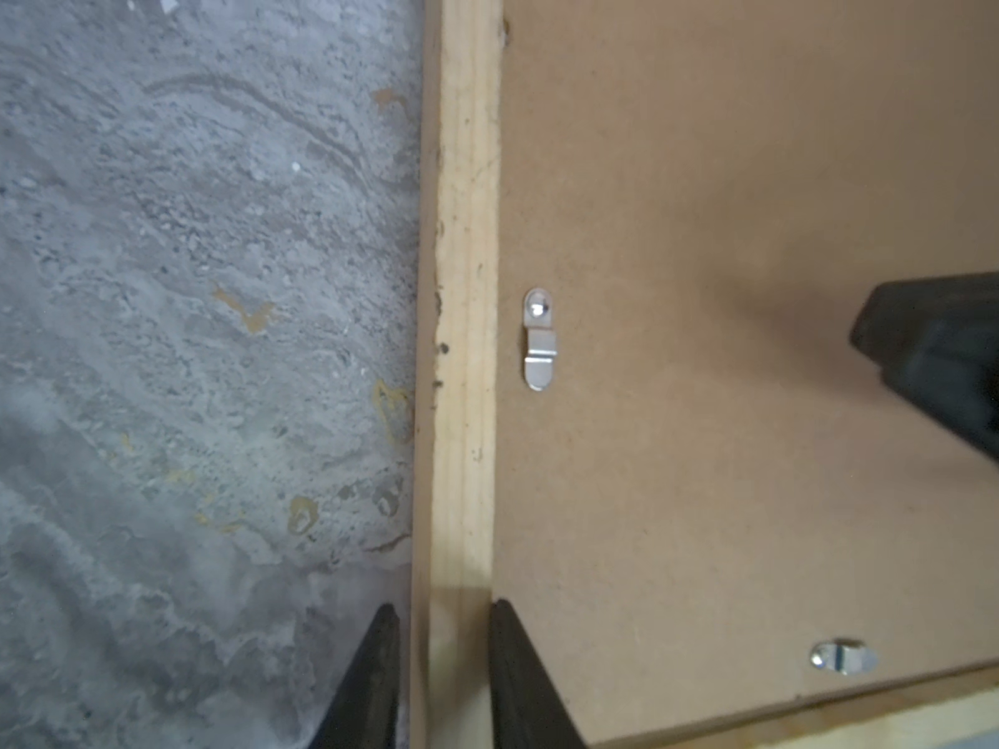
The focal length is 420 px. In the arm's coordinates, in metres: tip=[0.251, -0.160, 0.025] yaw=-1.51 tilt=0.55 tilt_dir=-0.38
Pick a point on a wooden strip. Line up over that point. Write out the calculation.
Wooden strip: pixel (461, 118)
Where the gripper would land: (439, 627)
Gap right in the picture ~ 0.002 m
Gap up in the picture ~ 0.103 m
Picture right, in the arm's axes = (cos(yaw), sin(yaw)) = (cos(-1.51), sin(-1.51)) = (0.061, -0.998)
Picture up, in the arm's axes = (-sin(yaw), cos(yaw)) = (0.998, 0.061)
Move = gap right * picture right + gap up * picture up = 0.002 * (0.061, -0.998) + 0.103 * (0.998, 0.061) = (0.103, 0.004) m
Target = tip + move = (0.251, -0.160) + (0.103, 0.004) = (0.354, -0.156) m
Distance to move = sqrt(0.103**2 + 0.004**2) = 0.103 m
Lined up before the move (within 0.02 m)? 0.103 >= 0.02, so no
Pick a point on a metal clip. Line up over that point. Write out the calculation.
Metal clip: pixel (539, 318)
Where the gripper would land: (439, 627)
Gap right in the picture ~ 0.028 m
Gap up in the picture ~ 0.066 m
Picture right, in the arm's axes = (cos(yaw), sin(yaw)) = (cos(-1.51), sin(-1.51)) = (0.061, -0.998)
Picture up, in the arm's axes = (-sin(yaw), cos(yaw)) = (0.998, 0.061)
Move = gap right * picture right + gap up * picture up = 0.028 * (0.061, -0.998) + 0.066 * (0.998, 0.061) = (0.068, -0.024) m
Target = tip + move = (0.251, -0.160) + (0.068, -0.024) = (0.319, -0.184) m
Distance to move = sqrt(0.068**2 + (-0.024)**2) = 0.072 m
Lined up before the move (within 0.02 m)? 0.072 >= 0.02, so no
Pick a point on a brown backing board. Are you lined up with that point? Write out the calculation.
Brown backing board: pixel (752, 160)
Where the gripper would land: (439, 627)
Gap right in the picture ~ 0.097 m
Gap up in the picture ~ 0.113 m
Picture right, in the arm's axes = (cos(yaw), sin(yaw)) = (cos(-1.51), sin(-1.51)) = (0.061, -0.998)
Picture up, in the arm's axes = (-sin(yaw), cos(yaw)) = (0.998, 0.061)
Move = gap right * picture right + gap up * picture up = 0.097 * (0.061, -0.998) + 0.113 * (0.998, 0.061) = (0.119, -0.090) m
Target = tip + move = (0.251, -0.160) + (0.119, -0.090) = (0.370, -0.250) m
Distance to move = sqrt(0.119**2 + (-0.090)**2) = 0.149 m
Lined up (within 0.02 m)? 0.149 >= 0.02, so no
